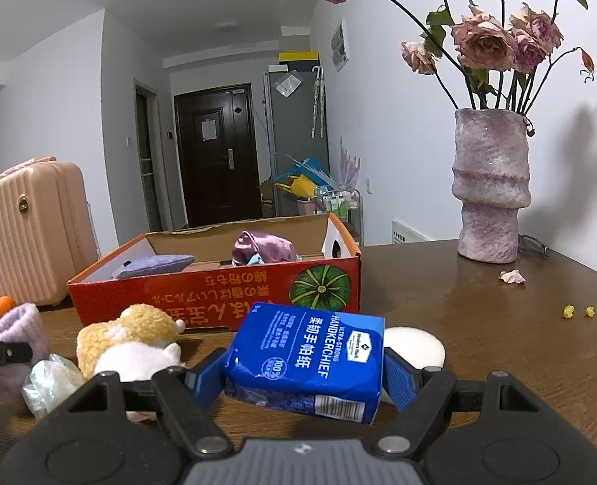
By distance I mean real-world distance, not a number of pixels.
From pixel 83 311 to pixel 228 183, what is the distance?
444.3cm

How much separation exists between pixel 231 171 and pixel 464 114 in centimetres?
438.9

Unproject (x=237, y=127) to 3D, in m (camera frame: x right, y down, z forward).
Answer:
(-0.900, -1.715, 4.346)

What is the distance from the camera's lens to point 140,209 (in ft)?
9.95

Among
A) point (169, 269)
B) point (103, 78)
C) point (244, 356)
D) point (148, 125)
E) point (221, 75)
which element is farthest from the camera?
point (221, 75)

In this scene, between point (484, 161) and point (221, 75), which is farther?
point (221, 75)

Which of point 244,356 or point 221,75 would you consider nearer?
point 244,356

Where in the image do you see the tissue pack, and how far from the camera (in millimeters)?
(308, 357), 117 millimeters

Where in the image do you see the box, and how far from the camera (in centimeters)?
(219, 296), 28.5 centimeters

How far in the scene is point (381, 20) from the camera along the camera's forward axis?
1165 mm

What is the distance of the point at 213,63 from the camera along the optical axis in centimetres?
395.8

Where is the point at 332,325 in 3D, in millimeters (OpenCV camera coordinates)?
(15, 37, 134)

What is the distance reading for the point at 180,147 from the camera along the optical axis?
14.102 feet

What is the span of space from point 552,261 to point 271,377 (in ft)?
1.77

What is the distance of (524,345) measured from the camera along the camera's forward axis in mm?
221

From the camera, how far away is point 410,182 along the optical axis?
1221 millimetres

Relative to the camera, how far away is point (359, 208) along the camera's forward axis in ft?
6.50

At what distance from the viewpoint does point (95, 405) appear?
6.7 cm

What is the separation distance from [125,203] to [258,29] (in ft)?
8.85

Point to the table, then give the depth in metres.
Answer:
(491, 325), 0.262 metres
